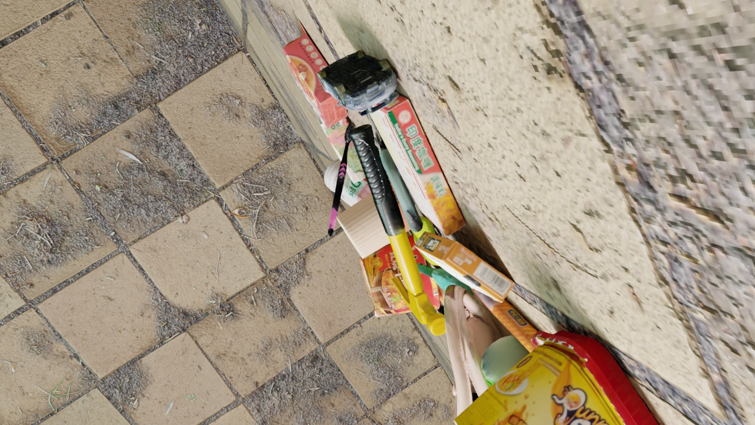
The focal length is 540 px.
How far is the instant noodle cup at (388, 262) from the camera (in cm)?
91.6
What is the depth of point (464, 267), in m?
0.585
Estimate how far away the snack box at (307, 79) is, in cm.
82.2
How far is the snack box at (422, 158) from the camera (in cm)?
56.0
